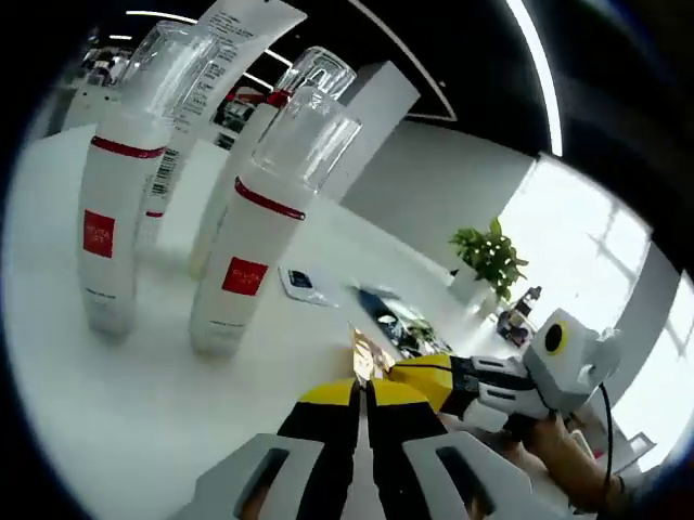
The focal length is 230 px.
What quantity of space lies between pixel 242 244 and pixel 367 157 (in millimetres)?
2950

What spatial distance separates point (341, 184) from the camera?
2706mm

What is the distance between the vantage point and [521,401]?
0.121 meters

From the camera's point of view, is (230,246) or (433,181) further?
(433,181)

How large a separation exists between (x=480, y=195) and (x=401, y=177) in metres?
1.216

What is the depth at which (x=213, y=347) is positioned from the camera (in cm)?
9.1

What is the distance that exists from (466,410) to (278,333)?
14.4cm

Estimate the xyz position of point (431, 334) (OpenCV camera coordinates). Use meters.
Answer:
(0.100, 0.082, 0.297)

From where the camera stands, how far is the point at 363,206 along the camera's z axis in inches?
133.82

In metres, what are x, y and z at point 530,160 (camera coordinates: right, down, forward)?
(2.025, -1.331, 1.887)

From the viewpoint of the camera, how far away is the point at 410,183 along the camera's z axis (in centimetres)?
293.3

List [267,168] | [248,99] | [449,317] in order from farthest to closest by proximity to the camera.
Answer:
[248,99] > [449,317] > [267,168]

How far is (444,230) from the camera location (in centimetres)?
250.4

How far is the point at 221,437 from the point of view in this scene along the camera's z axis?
63 millimetres

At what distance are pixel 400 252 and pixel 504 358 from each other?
0.520 meters

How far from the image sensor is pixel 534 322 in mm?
1689
